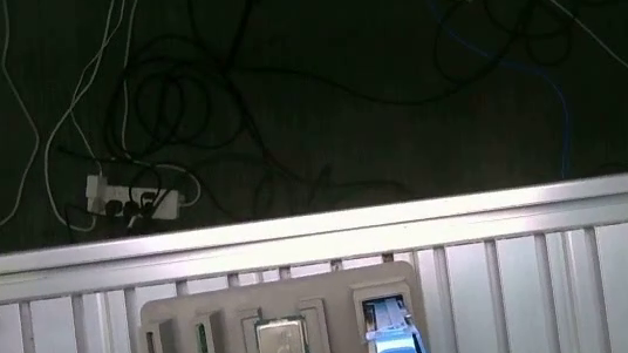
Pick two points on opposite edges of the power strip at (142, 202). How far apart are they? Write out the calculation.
Physical span ≈ 23.0 cm
Endpoints: (87, 193), (178, 208)
Span in the image = √((178 - 87)² + (208 - 193)²) = 92 px
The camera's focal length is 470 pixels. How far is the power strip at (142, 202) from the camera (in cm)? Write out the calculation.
Depth = focal length · physical span / span in the image = 470 · 23.0 / 92 = 117.5 cm
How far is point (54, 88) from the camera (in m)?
1.156
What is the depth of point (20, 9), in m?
1.159
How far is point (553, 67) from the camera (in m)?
1.173
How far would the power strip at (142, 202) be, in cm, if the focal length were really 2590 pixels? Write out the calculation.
Depth = focal length · physical span / span in the image = 2590 · 23.0 / 92 = 647.5 cm
